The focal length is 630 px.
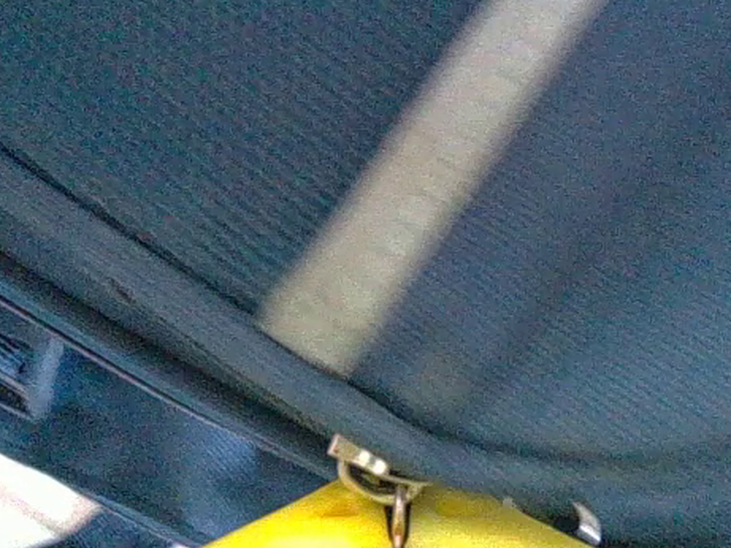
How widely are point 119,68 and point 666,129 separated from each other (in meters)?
0.07

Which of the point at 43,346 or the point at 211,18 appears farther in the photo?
the point at 43,346

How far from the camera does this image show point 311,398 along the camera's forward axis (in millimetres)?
78

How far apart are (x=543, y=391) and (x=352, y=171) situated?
0.04 metres

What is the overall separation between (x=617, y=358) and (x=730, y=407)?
0.059 feet

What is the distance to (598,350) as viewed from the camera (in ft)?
0.27

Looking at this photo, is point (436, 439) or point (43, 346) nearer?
point (436, 439)

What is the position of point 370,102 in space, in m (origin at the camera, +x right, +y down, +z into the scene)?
(0.001, -0.023, 0.084)

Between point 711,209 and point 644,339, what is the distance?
2.2cm

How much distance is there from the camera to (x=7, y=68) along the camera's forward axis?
85mm

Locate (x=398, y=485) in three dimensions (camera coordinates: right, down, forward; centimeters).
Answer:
(0.4, 2.7, 8.0)

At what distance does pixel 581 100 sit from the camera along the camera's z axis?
0.08 meters

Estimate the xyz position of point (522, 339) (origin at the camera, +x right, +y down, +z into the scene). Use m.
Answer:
(0.021, 0.009, 0.081)

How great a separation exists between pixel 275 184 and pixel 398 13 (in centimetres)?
2.9

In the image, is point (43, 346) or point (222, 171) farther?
point (43, 346)

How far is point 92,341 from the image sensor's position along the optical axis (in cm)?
9.6

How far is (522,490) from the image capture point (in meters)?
0.08

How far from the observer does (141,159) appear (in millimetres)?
83

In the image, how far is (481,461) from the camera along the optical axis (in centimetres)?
7.7

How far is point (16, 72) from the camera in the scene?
85mm
